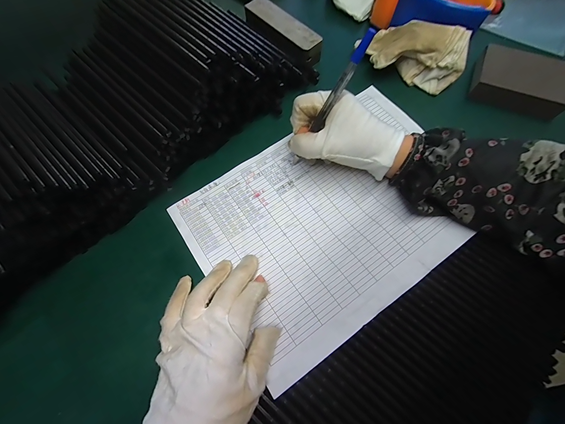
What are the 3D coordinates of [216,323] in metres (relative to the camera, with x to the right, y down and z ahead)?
(-0.051, 0.087, 0.206)

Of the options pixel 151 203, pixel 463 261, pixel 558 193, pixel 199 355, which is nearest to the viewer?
pixel 199 355

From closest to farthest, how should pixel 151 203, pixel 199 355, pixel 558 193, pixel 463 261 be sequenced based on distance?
1. pixel 199 355
2. pixel 558 193
3. pixel 463 261
4. pixel 151 203

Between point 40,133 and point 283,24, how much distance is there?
30.1 cm

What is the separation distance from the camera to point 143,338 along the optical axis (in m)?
0.250

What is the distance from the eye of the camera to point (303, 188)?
291mm

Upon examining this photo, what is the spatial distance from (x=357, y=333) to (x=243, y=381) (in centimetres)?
10.4

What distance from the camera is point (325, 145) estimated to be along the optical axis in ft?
0.805

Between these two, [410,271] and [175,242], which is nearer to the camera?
[410,271]

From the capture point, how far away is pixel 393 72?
1.137 ft

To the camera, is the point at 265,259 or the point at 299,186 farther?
the point at 299,186

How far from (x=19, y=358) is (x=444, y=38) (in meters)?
0.545

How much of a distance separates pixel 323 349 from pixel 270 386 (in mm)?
53

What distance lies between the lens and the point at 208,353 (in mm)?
190

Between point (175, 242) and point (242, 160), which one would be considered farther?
point (242, 160)

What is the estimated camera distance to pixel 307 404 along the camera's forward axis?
0.708 feet

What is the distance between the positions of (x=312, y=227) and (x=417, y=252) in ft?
0.339

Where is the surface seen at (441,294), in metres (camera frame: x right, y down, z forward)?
(0.145, 0.075, 0.243)

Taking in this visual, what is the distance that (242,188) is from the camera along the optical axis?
0.293 meters

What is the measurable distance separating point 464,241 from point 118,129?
36.6 centimetres

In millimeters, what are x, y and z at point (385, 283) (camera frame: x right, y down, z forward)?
(94, 65, 241)

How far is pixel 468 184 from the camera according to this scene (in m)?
0.235

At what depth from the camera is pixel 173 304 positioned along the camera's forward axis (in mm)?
235
